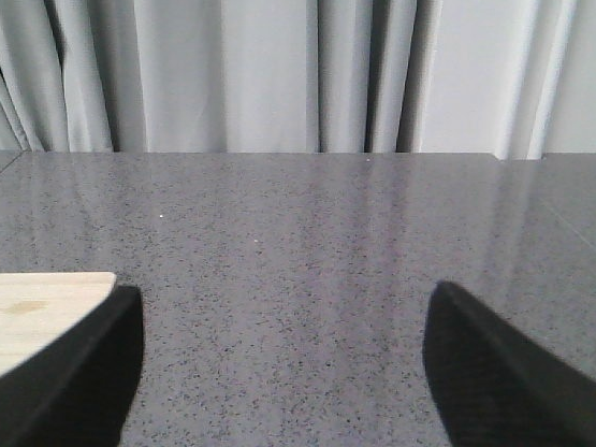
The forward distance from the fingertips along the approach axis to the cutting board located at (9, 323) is 0.234 m.
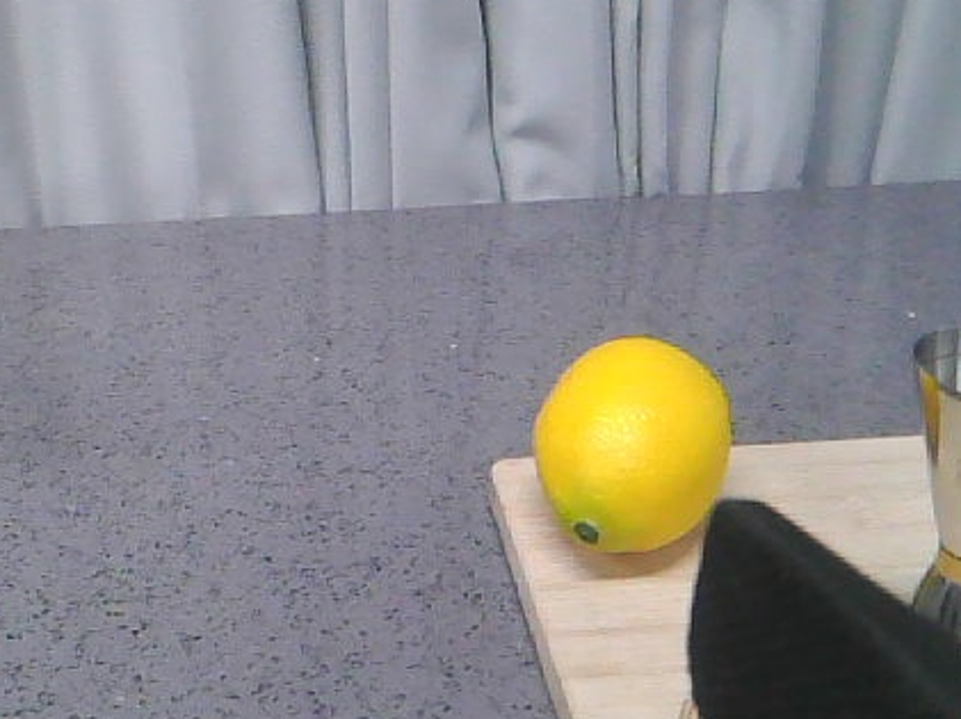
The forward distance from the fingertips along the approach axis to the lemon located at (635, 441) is 0.235 m.
